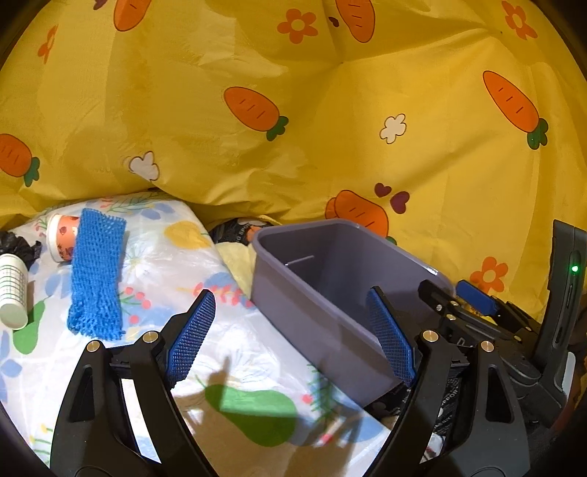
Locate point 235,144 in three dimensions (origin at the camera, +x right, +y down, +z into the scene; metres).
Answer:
(-0.121, -0.195, 0.452)

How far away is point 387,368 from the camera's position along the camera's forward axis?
143 millimetres

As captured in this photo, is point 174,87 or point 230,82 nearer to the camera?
point 174,87

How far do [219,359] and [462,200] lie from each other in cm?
45.8

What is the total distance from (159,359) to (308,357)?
18.1cm

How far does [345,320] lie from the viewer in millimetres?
161

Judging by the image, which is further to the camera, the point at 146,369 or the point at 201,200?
the point at 201,200

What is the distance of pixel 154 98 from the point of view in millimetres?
271

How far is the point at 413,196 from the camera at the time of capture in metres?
0.40

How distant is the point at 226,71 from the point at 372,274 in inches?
19.11

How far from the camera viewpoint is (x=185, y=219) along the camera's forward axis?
0.36m

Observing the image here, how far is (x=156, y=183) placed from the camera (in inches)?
13.57

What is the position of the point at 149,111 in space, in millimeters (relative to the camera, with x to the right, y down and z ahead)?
(-232, -201, 273)

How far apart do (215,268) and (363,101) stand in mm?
449

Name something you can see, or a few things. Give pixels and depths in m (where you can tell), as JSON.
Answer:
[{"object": "blue foam net", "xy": [97, 279]}, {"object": "flowered plastic sheet", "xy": [235, 352], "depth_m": 0.198}, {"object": "tipped orange paper cup", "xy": [62, 237]}, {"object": "white checked cup", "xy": [13, 290]}]

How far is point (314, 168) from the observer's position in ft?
1.78

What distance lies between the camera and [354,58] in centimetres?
38.7

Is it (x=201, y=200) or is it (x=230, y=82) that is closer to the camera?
(x=230, y=82)
